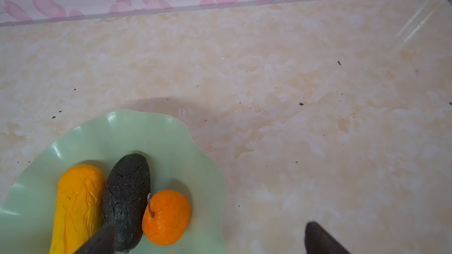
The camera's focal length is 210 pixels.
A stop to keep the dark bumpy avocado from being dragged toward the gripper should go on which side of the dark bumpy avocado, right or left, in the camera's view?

right

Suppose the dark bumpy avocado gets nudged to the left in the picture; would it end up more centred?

no

